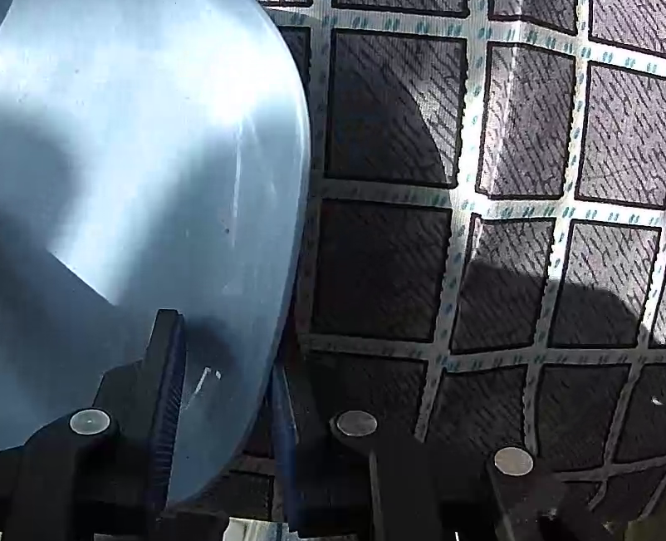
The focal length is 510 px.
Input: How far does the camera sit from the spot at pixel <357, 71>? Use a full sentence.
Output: The camera is separated from the spot at pixel <357, 71> by 11.3 centimeters.
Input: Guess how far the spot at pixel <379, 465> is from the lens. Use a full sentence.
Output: Seen from the camera, the spot at pixel <379, 465> lies at a depth of 7.4 centimeters.
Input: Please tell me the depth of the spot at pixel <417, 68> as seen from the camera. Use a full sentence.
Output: The distance from the camera to the spot at pixel <417, 68> is 11.3 centimeters.
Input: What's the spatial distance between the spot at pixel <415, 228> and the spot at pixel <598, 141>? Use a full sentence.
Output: Going straight from the spot at pixel <415, 228> to the spot at pixel <598, 141> covers 5.5 centimeters.
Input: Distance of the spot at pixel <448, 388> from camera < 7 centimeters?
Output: no
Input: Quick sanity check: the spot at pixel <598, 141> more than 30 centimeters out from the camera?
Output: no
